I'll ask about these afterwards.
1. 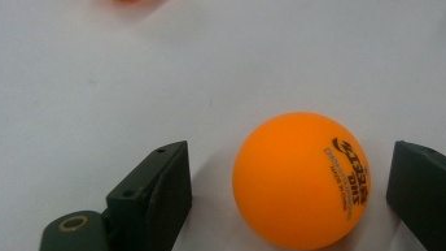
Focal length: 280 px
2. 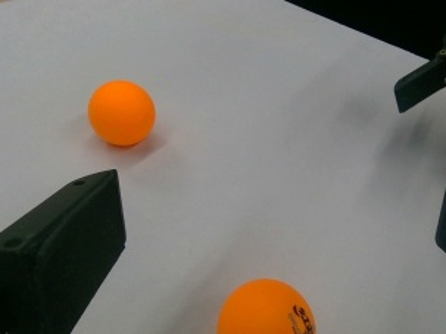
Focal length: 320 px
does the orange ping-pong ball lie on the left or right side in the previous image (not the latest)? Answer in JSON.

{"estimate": "right"}

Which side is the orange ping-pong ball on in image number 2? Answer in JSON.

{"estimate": "left"}

